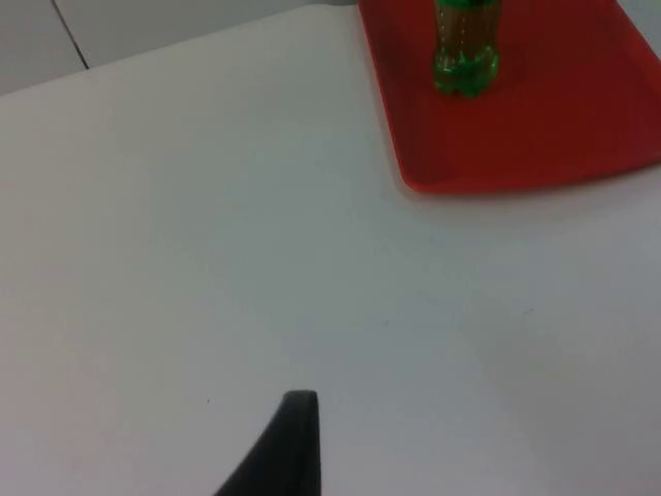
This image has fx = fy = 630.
Guess how far point (x=596, y=360) is from the lens. In inches, please.
Around 17in
I'd like the distance from the camera to point (x=483, y=367). In inches, please.
Around 17in
which is nearer, point (x=214, y=174) or point (x=250, y=337)
Point (x=250, y=337)
Between point (x=483, y=367) and point (x=3, y=213), what's the distance, in inches?
Around 18in
Give me the depth of point (x=571, y=144). In inches, please.
Around 22in
In this picture, how far from the camera is point (x=70, y=204), in inches?
Around 23in
How far does the camera sit from point (x=3, y=213), in inches?
Around 23in
